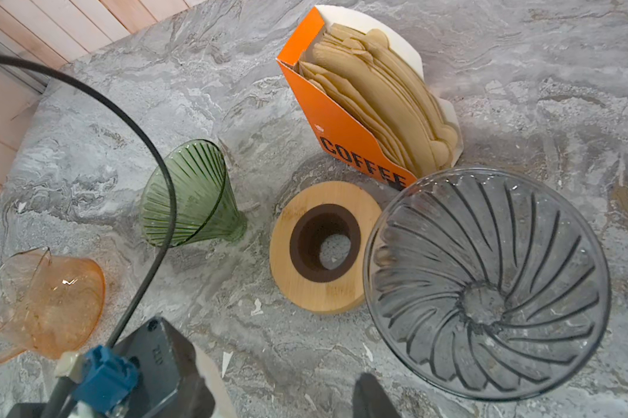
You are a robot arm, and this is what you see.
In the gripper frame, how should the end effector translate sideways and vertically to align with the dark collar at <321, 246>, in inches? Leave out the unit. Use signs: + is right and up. (1.6, -4.6)
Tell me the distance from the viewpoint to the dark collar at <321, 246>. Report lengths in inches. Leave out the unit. 13.3
